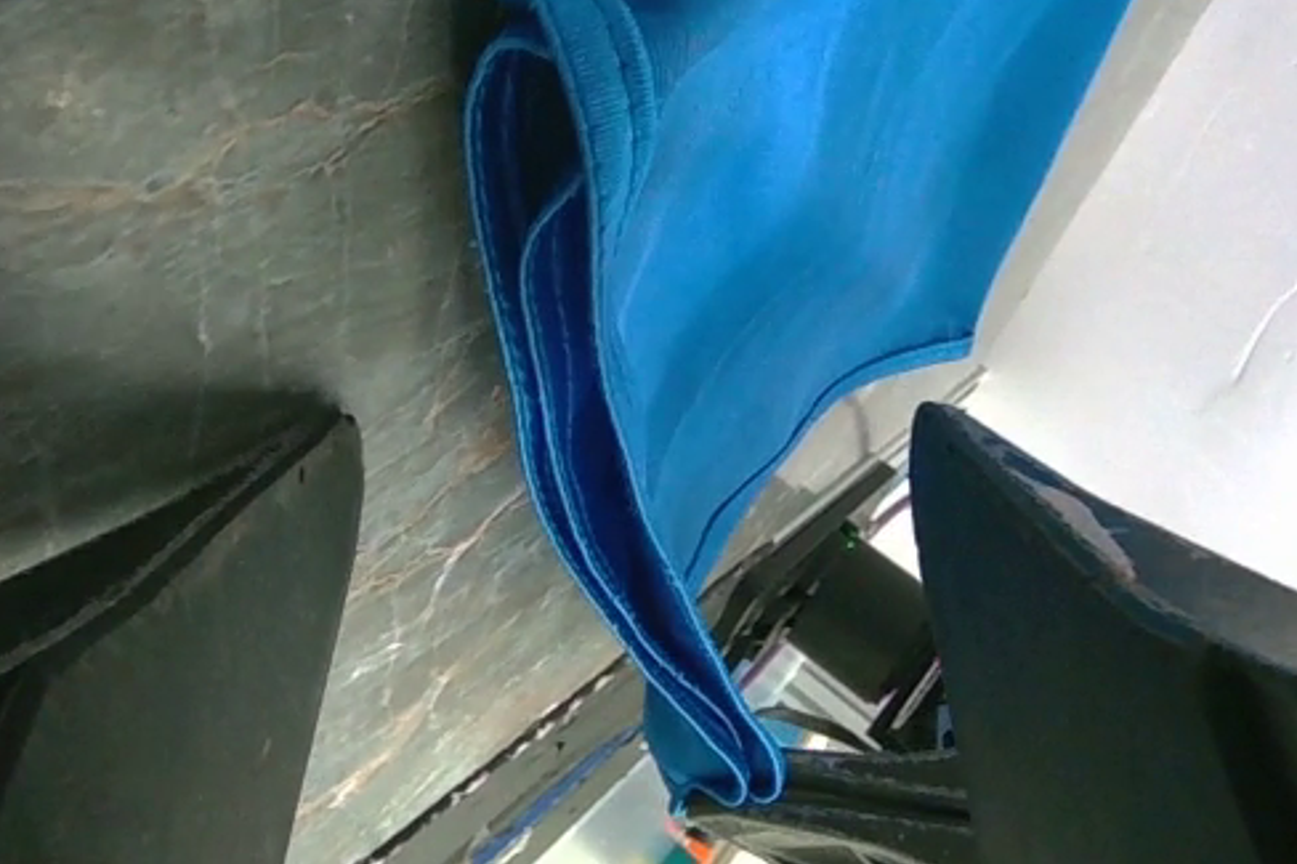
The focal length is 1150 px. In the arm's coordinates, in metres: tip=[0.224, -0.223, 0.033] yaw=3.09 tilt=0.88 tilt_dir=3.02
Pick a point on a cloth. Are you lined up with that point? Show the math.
Cloth: pixel (718, 187)
Going straight down, the gripper lands at: (573, 389)
Gap right in the image ≈ 0.048 m
Gap up in the image ≈ -0.010 m (measured in the arm's xy plane; from this camera angle, the point appears above the landing spot)
Image right, in the arm's axes = (cos(yaw), sin(yaw)) = (cos(3.09), sin(3.09)) = (-0.999, 0.052)
Image up, in the arm's axes = (-sin(yaw), cos(yaw)) = (-0.052, -0.999)
Move = gap right × image right + gap up × image up = 0.048 × (-0.999, 0.052) + (-0.010) × (-0.052, -0.999) = (-0.047, 0.012) m
New position = tip + move = (0.224, -0.223) + (-0.047, 0.012) = (0.177, -0.211) m
Length of the move = √((-0.047)² + 0.012²) = 0.049 m
Lined up (within 0.02 m)? 0.049 ≥ 0.02, so no
